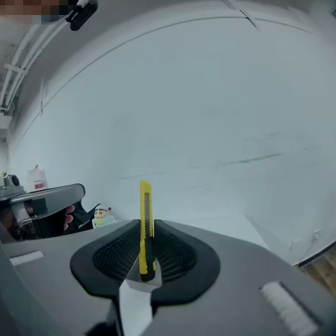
Q: Now find how far the surface at (148, 73) is from the surface at (121, 93). Tell me briefly.
A: Roughly 22.8 cm in a straight line.
Q: So how far away from us is the surface at (64, 86) in this picture? Tell me briefly.
A: About 74.7 cm from the camera.
Q: Estimate the distance between the camera and the surface at (164, 94). Tell me briefly.
A: Approximately 60.7 cm.
Q: I'm checking: the surface at (212, 194) further than 100 cm from the camera? Yes or no?
A: no
Q: What's the distance to the surface at (121, 93) from the camera position? Answer in a sentence.
A: The depth is 65.0 cm.
